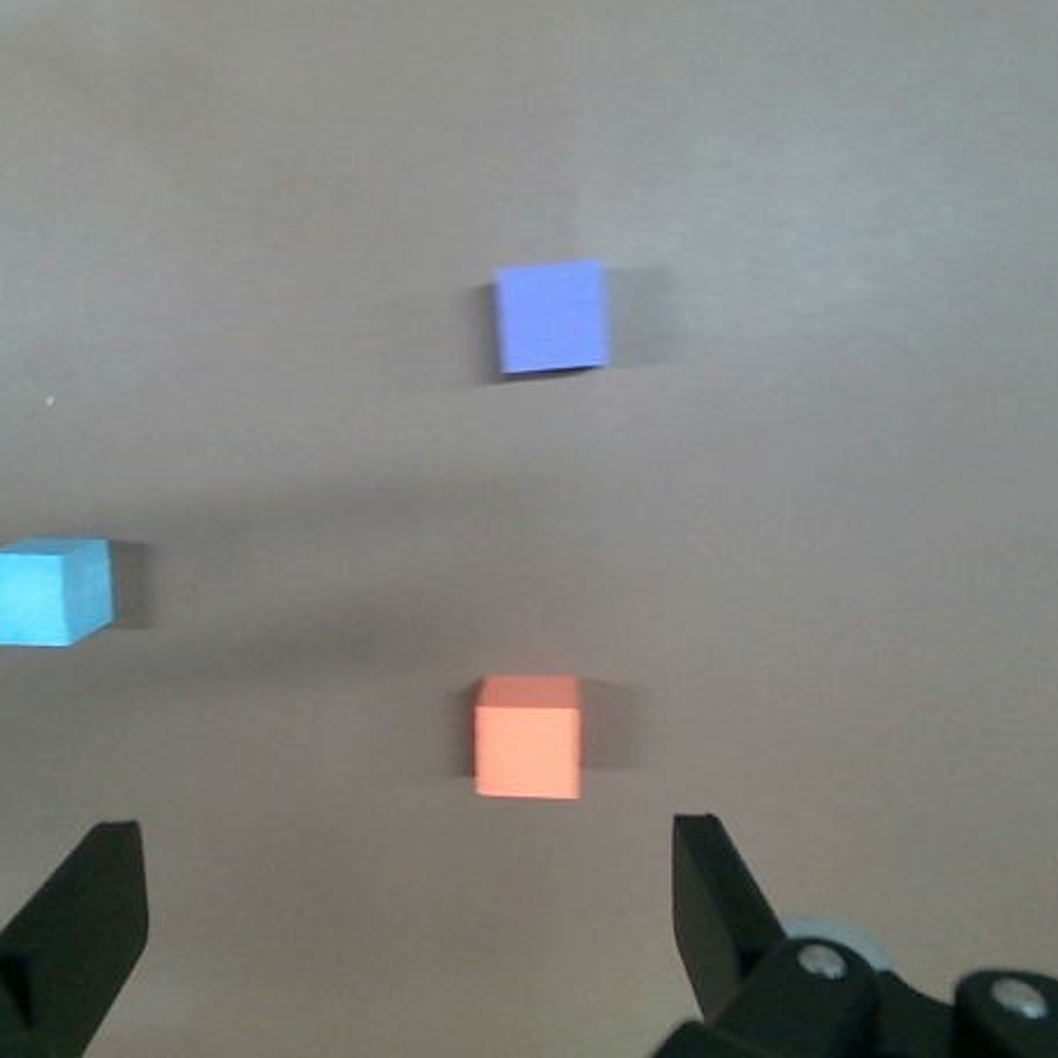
Input: Would the blue block located at (49,584) have to shift right in the image to move horizontally toward the orange block located at (526,716)?
Output: yes
Input: Which way in the image would the orange block located at (526,716) need to slide to cover the blue block located at (49,584), left or right?
Output: left
